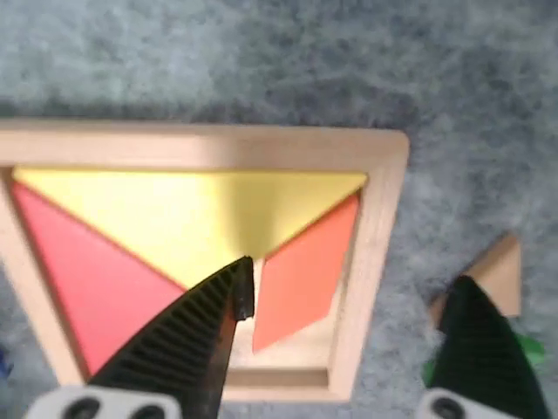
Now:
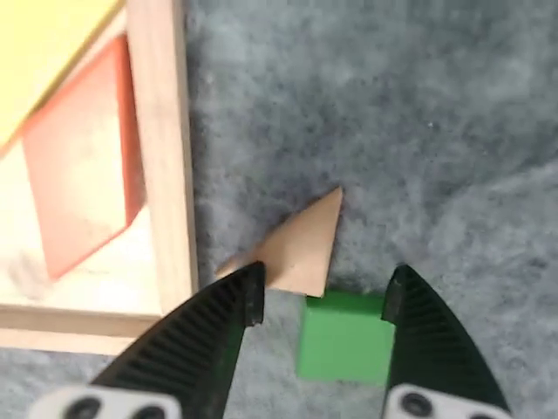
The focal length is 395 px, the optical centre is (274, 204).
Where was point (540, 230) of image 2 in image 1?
out of view
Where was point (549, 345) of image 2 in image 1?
out of view
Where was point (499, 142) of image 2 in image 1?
out of view
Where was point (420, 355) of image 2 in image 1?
on the gripper
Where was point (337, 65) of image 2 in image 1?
[501, 188]
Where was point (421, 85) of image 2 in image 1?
out of view
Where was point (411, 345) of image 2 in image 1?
on the gripper
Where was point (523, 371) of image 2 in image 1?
out of view
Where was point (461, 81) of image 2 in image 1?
out of view
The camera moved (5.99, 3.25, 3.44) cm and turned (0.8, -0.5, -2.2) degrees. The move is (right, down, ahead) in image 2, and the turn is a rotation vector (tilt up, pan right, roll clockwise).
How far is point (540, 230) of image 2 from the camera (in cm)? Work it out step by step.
Same point in image 1: out of view, so can't triangulate
Estimated depth ≈ 11.6 cm
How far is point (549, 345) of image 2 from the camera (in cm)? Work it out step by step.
Same point in image 1: out of view, so can't triangulate
Estimated depth ≈ 14.1 cm
